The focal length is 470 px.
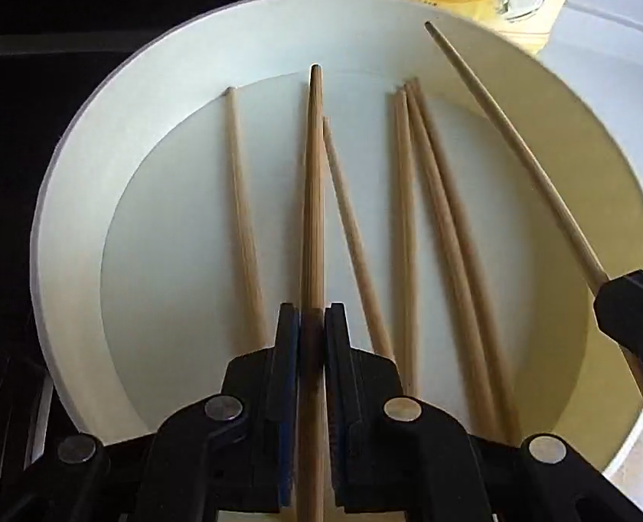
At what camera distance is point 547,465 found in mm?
67

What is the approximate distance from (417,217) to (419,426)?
0.179 metres

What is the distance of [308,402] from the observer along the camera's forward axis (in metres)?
0.122

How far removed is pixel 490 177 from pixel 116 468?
0.249 m

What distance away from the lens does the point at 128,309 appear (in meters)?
0.209

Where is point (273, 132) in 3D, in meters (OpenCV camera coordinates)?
(-0.027, -0.073, 0.260)

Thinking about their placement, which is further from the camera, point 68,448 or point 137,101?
point 137,101

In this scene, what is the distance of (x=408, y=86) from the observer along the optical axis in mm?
280

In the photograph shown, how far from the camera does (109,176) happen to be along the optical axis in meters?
0.217

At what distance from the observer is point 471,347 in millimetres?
216

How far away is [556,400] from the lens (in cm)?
21.0

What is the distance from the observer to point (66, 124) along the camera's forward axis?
0.280m

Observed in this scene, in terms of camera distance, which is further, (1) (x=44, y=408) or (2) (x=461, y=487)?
(1) (x=44, y=408)

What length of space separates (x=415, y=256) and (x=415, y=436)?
166mm

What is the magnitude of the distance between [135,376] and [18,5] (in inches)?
12.07

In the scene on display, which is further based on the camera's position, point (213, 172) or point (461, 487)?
point (213, 172)

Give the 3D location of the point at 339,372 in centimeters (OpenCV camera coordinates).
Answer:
(0.4, 2.2, 9.3)

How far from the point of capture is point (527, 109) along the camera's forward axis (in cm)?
25.5

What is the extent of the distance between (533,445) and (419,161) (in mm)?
209

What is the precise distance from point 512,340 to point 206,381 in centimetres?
14.9

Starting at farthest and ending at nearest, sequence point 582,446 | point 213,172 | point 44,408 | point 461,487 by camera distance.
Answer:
point 213,172, point 44,408, point 582,446, point 461,487

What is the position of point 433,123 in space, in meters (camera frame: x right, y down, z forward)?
(0.068, -0.081, 0.269)

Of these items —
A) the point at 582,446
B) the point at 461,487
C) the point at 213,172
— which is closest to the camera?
the point at 461,487
